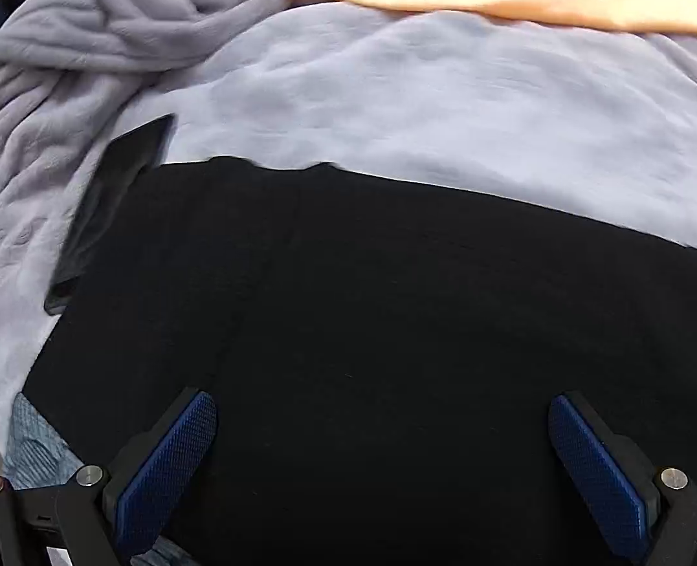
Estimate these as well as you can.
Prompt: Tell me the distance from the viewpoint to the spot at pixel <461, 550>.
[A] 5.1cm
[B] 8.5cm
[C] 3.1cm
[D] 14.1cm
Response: [B] 8.5cm

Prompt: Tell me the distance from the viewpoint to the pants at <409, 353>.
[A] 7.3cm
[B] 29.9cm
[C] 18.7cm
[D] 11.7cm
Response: [D] 11.7cm

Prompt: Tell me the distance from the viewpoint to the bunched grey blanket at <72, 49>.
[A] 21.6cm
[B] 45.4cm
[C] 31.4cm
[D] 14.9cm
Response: [A] 21.6cm

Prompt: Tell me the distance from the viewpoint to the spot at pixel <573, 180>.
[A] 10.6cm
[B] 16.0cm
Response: [B] 16.0cm

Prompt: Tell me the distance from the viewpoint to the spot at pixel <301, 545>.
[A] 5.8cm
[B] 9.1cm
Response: [B] 9.1cm

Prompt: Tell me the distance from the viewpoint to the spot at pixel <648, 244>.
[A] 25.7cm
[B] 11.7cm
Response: [B] 11.7cm

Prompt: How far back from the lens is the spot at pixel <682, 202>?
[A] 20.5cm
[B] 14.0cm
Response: [B] 14.0cm

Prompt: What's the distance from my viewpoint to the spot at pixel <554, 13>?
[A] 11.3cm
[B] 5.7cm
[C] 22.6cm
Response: [C] 22.6cm

